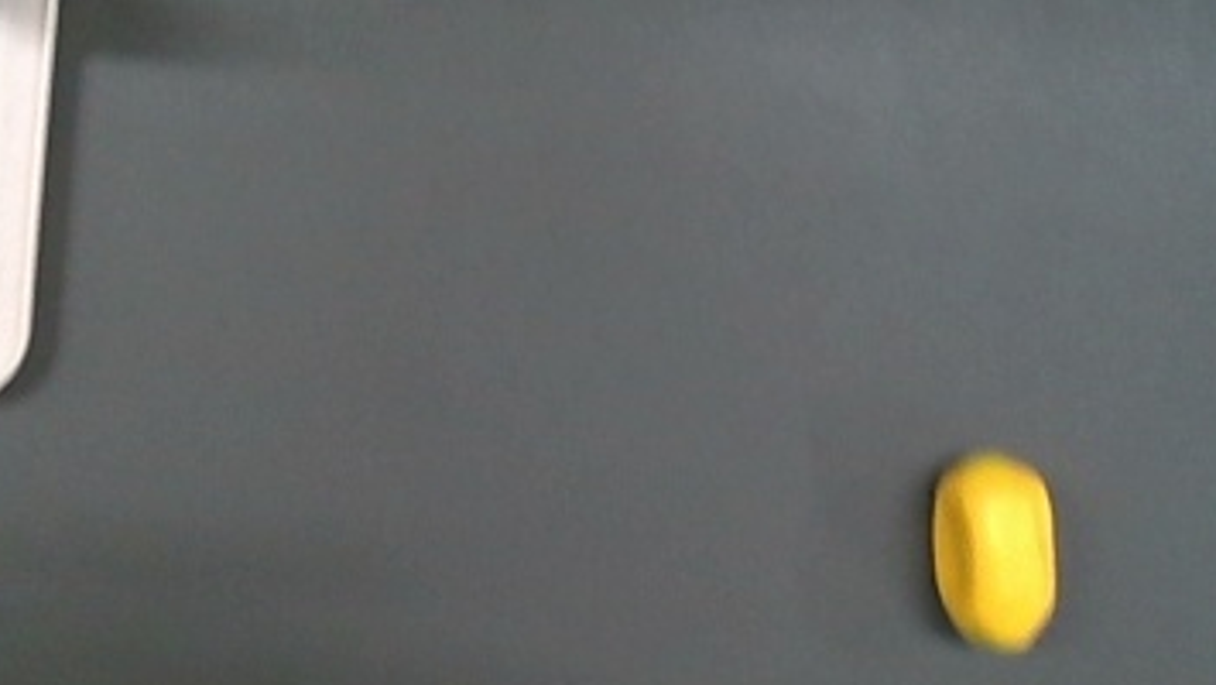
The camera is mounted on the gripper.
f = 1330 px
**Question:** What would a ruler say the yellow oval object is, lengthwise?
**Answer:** roughly 8.4 cm

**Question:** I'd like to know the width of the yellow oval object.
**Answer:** roughly 4.6 cm

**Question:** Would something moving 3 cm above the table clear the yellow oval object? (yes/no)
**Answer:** no

